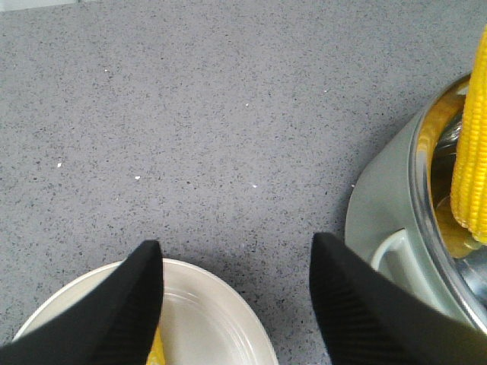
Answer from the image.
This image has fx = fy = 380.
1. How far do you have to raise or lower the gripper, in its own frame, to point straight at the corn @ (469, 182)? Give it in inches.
Down 1.0 inches.
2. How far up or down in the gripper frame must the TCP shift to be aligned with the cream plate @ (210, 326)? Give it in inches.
Down 5.9 inches.
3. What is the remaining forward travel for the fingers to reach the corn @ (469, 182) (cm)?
11.4 centimeters.
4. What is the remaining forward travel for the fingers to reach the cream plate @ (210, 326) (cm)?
12.6 centimeters.
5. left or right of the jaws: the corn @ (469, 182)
Right.
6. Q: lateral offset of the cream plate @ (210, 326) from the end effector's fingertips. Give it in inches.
Left 0.7 inches.
